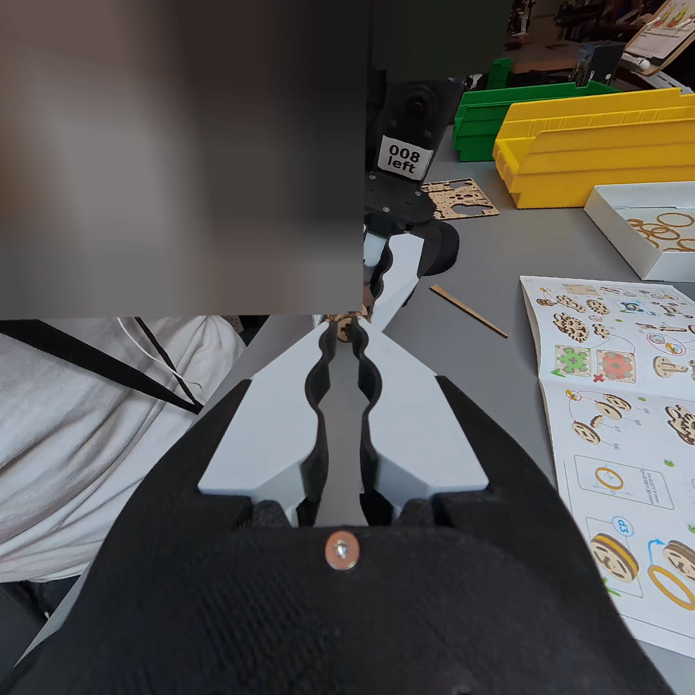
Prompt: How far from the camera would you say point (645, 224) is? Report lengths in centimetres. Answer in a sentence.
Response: Relative to the camera, point (645, 224) sits at a depth of 38.6 cm.

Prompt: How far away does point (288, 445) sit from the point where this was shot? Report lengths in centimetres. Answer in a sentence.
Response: Point (288, 445) has a depth from the camera of 7.3 cm.

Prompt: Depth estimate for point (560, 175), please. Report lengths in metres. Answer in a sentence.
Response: Along the camera's viewing axis, point (560, 175) is 0.410 m out.

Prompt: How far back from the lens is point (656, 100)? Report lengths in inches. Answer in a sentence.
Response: Point (656, 100) is at a depth of 18.6 in.

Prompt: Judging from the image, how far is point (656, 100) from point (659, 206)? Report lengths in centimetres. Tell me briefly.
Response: Straight-line distance, point (656, 100) to point (659, 206): 22.0 cm.

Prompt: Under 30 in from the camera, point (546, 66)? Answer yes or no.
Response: no

